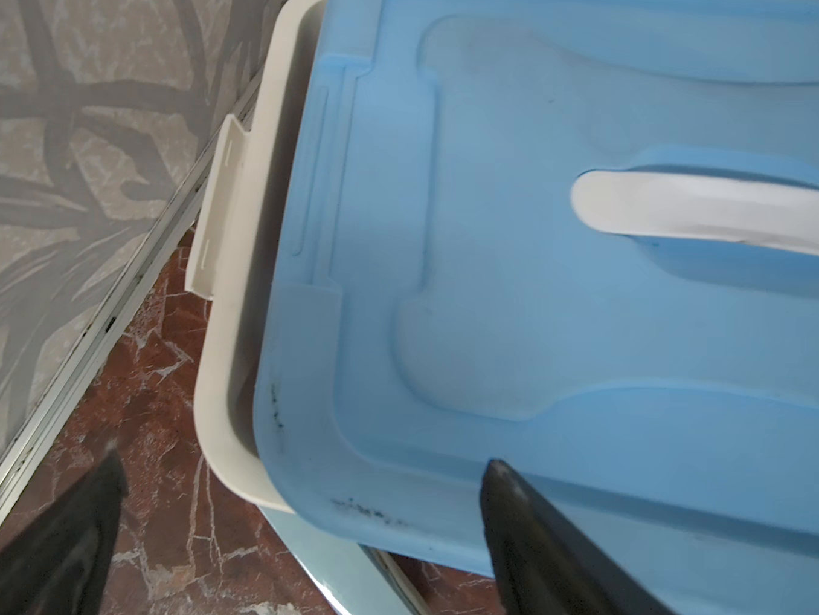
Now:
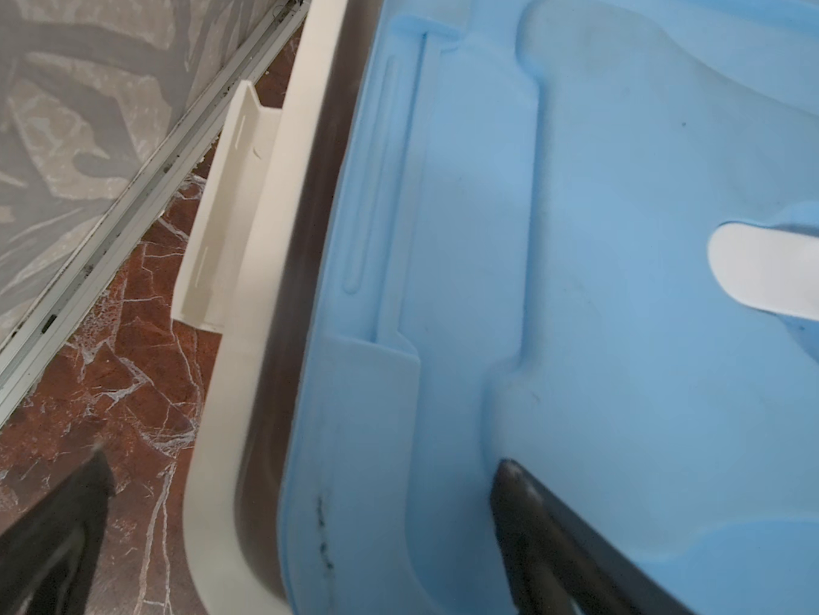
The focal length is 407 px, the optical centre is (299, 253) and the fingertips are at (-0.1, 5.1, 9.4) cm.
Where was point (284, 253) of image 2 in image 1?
[253, 237]
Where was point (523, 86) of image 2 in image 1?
[423, 91]
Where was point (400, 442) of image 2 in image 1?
[329, 349]
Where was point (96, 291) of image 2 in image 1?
[144, 291]
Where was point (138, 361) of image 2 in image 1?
[179, 343]
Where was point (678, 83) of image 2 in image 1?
[545, 68]
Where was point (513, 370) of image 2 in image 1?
[414, 296]
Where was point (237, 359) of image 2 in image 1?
[223, 309]
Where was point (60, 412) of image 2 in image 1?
[121, 388]
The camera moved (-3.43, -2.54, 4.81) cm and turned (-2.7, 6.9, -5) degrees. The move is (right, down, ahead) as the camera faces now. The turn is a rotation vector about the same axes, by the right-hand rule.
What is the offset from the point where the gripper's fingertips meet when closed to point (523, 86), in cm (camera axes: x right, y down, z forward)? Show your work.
Match in image 1: (423, 91)
Lens distortion: small
Corrected for the turn = (423, 91) rotated by (2.7, -6.9, 5) degrees = (387, 83)
Disparity in x = 387 - 523 = -136 px
Pixels from centre = 387 - 299 = 88 px
Depth = (focal length * move right - pixels from centre * move ahead) / disparity = (407 * (-3.43) - 88 * 4.81) / (-136) = (-1396.01 - 423.28) / (-136) = -1819.29 / (-136) = 13.4 cm
Right of the camera ≈ 7.4 cm
Down from the camera ≈ -5.1 cm
Offset = (right, down, depth) - fingertips = (7.4, -5.1, 13.4) - (-0.1, 5.1, 9.4) = (7.5, -10.2, 4.0) cm
Would the fingertips close on that exact spot? no
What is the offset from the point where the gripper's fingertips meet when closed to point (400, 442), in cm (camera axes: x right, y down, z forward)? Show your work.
Match in image 1: (329, 349)
Lens distortion: small
Corrected for the turn = (329, 349) rotated by (2.7, -6.9, 5) degrees = (272, 329)
Disparity in x = 272 - 400 = -128 px
Pixels from centre = 272 - 299 = -27 px
Depth = (focal length * move right - pixels from centre * move ahead) / disparity = (407 * (-3.43) - (-27) * 4.81) / (-128) = (-1396.01 - (-129.87)) / (-128) = -1266.14 / (-128) = 9.9 cm
Right of the camera ≈ 2.5 cm
Down from the camera ≈ 4.3 cm
Offset = (right, down, depth) - fingertips = (2.5, 4.3, 9.9) - (-0.1, 5.1, 9.4) = (2.6, -0.8, 0.5) cm
Would the fingertips close on that exact spot? maybe
